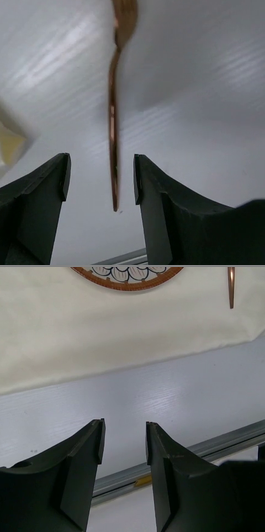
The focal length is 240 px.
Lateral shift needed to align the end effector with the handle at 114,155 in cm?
0.9 right

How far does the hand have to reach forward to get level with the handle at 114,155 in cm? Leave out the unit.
2.7

